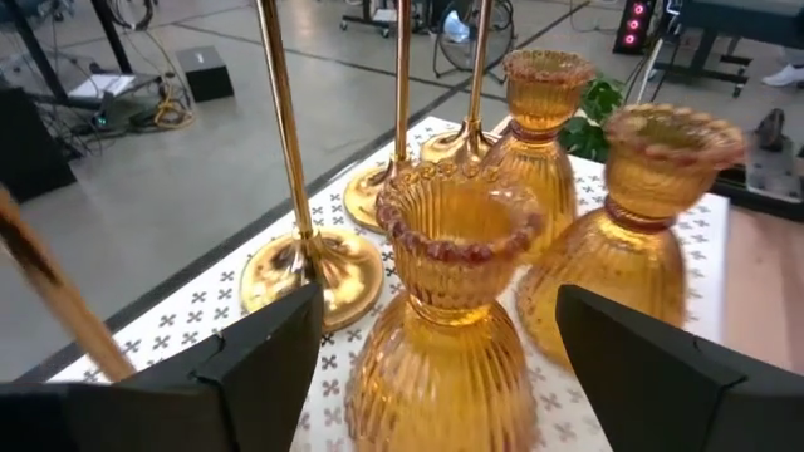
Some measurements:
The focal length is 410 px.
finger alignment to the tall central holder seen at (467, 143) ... Right 3 cm / up 2 cm.
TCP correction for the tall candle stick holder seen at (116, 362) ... Left 8 cm / down 1 cm.
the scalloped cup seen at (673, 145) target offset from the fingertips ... Right 7 cm / up 4 cm / forward 3 cm.
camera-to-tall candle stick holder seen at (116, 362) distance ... 10 cm.
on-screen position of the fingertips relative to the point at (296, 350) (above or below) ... Above.
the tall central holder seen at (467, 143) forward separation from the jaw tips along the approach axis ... 17 cm.
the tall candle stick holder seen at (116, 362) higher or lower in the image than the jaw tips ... Lower.
